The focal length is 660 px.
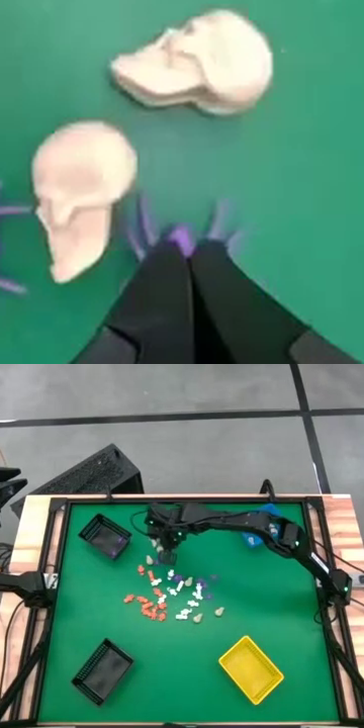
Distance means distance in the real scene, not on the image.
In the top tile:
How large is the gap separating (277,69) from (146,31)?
3.4cm

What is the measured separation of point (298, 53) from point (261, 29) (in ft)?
0.038

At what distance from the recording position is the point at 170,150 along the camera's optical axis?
16.0 cm

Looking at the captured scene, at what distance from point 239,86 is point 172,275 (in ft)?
0.199

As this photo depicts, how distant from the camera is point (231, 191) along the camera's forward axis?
0.164 metres

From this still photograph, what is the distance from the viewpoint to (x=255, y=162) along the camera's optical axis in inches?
6.53

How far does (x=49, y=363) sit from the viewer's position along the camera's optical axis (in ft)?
0.504

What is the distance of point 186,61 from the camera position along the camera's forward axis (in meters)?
0.140

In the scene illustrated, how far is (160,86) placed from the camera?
141 mm

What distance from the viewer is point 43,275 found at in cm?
15.3

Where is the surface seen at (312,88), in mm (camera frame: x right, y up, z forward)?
(32, 24, 169)

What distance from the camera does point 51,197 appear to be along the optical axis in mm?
145

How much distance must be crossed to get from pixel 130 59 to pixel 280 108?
0.043m

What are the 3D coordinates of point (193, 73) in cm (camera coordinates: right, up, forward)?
(0.2, 2.3, 14.0)

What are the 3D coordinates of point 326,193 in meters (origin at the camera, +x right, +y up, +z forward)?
(0.036, -0.003, 0.170)

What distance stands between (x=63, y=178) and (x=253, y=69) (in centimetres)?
4.8

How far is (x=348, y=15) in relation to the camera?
0.563 feet
